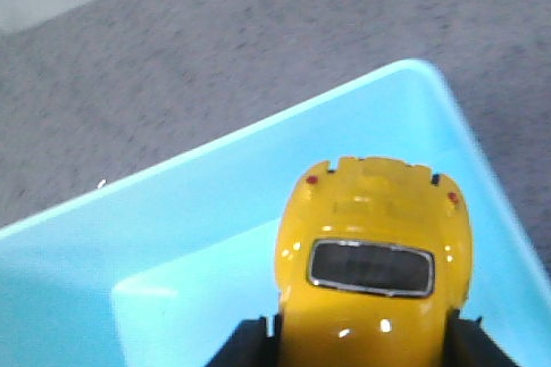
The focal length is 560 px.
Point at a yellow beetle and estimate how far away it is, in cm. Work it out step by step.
Position in the image: (374, 250)
Opposite edges: (280, 337), (441, 352)
Apparent size = √((441 - 280)² + (352 - 337)²) = 162 px
Physical size ≈ 3.3 cm
Depth = focal length × physical size / apparent size = 560 × 3.3 / 162 = 11.4 cm
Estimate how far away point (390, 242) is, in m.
0.12
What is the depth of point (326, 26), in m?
0.38
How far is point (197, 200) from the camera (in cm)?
27.9
